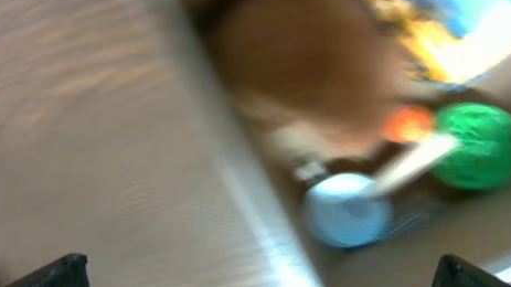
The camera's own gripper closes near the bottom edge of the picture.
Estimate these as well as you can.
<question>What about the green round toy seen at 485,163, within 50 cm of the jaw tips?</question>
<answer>yes</answer>
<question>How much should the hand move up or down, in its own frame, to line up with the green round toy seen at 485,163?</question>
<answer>down 3.7 cm</answer>
